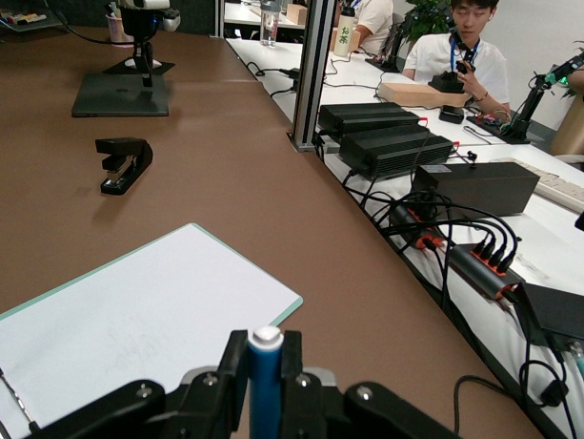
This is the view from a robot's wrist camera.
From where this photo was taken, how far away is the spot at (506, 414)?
38 centimeters
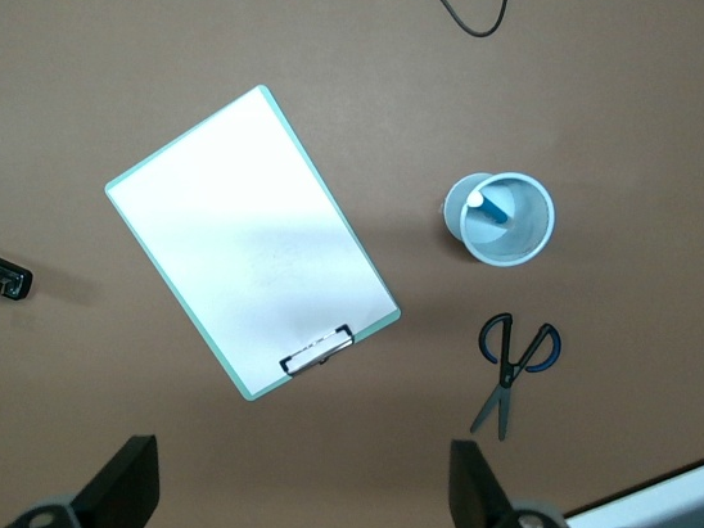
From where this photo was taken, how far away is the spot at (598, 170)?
56 centimeters
